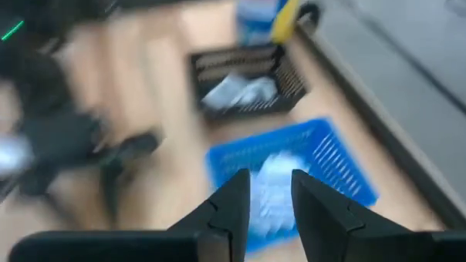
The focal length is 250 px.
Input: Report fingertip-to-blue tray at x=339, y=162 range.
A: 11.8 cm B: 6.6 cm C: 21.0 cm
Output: C
